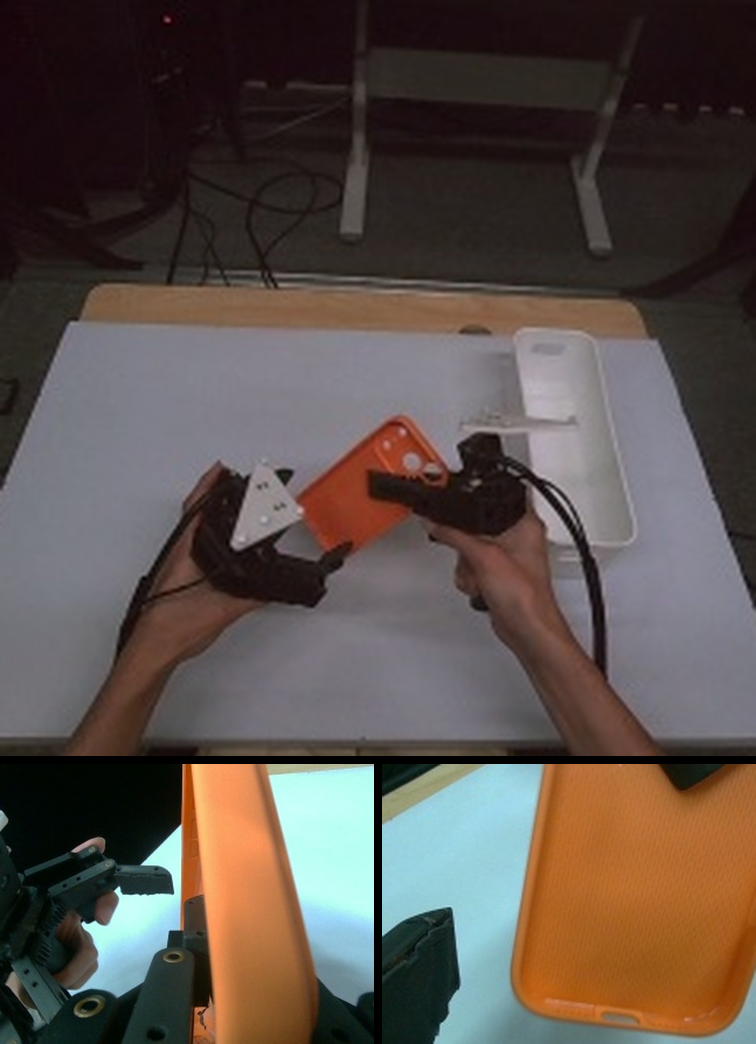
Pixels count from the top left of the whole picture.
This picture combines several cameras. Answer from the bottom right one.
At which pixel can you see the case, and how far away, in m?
[641, 916], 0.115 m

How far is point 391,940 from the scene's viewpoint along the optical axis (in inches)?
2.85

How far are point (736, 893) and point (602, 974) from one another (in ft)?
0.167

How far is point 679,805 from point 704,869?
0.070 ft

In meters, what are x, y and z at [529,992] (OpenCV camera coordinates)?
(-0.013, 0.029, 0.117)

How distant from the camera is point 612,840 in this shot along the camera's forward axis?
109 mm

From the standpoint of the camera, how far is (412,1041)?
6.9 cm

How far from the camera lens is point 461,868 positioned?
0.304 meters

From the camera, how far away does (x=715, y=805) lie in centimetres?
10.7

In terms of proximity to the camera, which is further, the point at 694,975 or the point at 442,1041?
the point at 442,1041

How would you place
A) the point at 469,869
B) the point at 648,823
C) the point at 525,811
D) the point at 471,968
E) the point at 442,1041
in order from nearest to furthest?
1. the point at 648,823
2. the point at 442,1041
3. the point at 471,968
4. the point at 469,869
5. the point at 525,811

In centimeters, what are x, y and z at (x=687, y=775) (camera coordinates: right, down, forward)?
(3.3, -3.6, 9.9)

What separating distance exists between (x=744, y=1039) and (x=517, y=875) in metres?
0.195

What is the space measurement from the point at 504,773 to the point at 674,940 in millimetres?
344

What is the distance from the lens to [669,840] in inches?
4.31

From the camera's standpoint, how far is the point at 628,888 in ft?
0.371

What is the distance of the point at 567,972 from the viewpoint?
0.119 metres

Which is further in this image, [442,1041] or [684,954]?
[442,1041]
